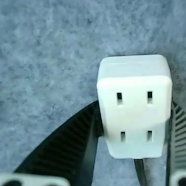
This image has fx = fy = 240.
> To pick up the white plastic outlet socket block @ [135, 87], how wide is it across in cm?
About 3.1 centimetres
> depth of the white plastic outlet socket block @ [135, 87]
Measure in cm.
About 9.6 centimetres
